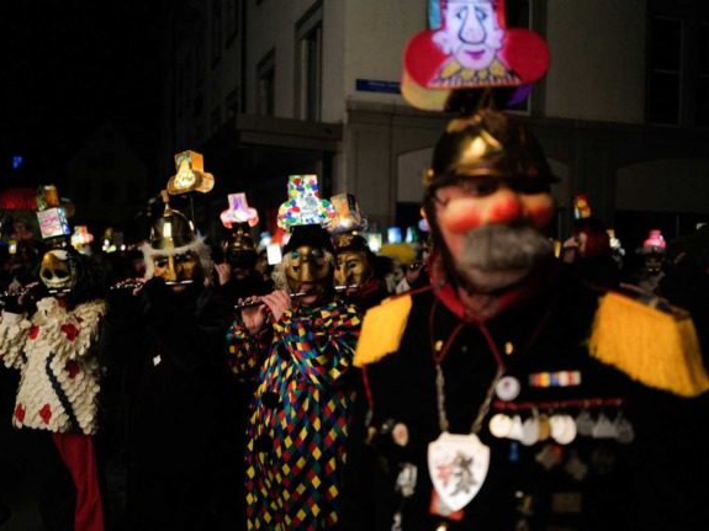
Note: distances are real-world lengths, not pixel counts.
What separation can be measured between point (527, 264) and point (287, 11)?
1660 cm

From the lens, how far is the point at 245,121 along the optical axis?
42.2 feet

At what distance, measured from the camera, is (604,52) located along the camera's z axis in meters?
15.0

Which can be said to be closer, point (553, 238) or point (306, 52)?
point (553, 238)

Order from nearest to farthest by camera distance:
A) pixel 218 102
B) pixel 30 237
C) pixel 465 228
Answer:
1. pixel 465 228
2. pixel 30 237
3. pixel 218 102

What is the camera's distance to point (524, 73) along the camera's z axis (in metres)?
2.03

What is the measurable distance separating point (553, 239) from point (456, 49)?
636mm

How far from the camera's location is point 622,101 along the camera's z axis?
603 inches

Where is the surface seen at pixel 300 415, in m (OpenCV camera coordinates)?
(-0.26, 0.71, 3.41)

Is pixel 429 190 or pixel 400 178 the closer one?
pixel 429 190

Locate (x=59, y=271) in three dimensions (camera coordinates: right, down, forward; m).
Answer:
(-1.95, 0.04, 4.79)

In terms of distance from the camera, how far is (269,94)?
1963 centimetres

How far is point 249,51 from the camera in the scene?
68.1 feet

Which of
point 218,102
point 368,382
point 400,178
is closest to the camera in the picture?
point 368,382

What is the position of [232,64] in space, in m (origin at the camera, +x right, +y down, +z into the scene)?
(-3.85, -6.33, 22.71)

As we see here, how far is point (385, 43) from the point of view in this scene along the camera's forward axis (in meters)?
13.6

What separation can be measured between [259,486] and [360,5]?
1144 cm

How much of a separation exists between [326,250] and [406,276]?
152 inches

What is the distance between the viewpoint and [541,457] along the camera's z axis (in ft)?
6.30

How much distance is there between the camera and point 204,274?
194 inches

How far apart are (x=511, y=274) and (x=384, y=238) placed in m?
11.8

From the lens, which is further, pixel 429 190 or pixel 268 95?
pixel 268 95

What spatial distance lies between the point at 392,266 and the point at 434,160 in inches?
232
